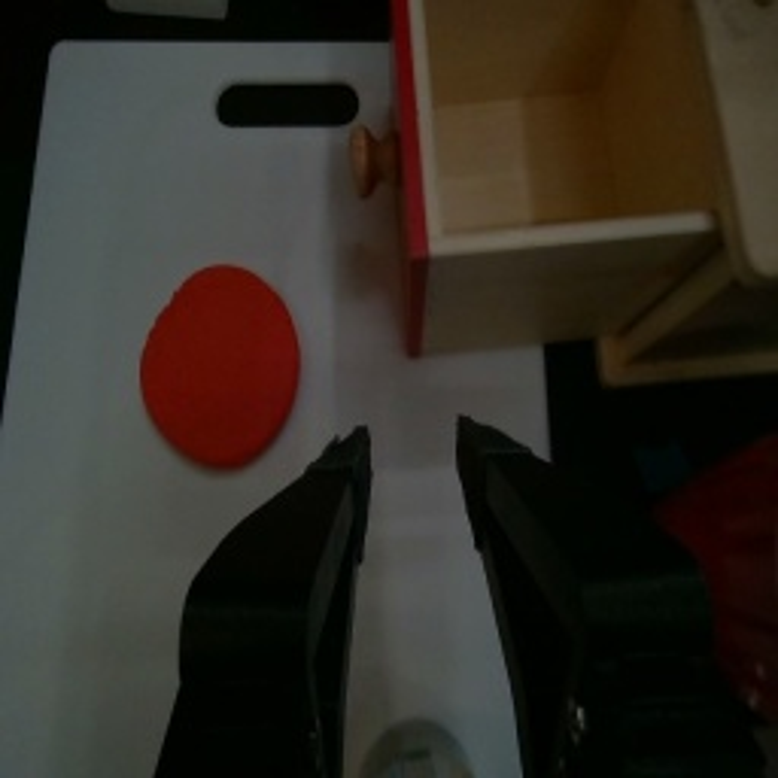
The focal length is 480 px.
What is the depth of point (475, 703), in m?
0.194
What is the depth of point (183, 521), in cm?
20.5
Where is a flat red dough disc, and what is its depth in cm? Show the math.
Pixel: (226, 369)
Edges: (150, 332), (292, 402)
Size in the image = sqrt((292 - 150)^2 + (402 - 332)^2) = 158 px
Physical size ≈ 6.7 cm
Distance from the camera = focal length * physical size / size in the image = 480 * 6.7 / 158 = 20.4 cm
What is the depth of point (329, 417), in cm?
21.4
